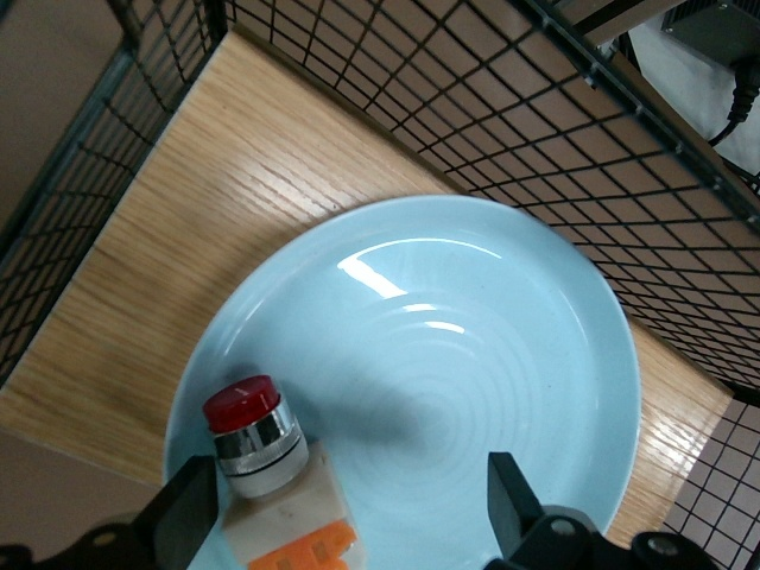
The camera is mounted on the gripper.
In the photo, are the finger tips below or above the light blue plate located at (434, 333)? Below
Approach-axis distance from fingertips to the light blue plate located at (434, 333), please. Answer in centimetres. 2.1 cm
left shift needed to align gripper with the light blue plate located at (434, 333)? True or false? False
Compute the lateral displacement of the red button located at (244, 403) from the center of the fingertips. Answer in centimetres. 3.4 cm to the left
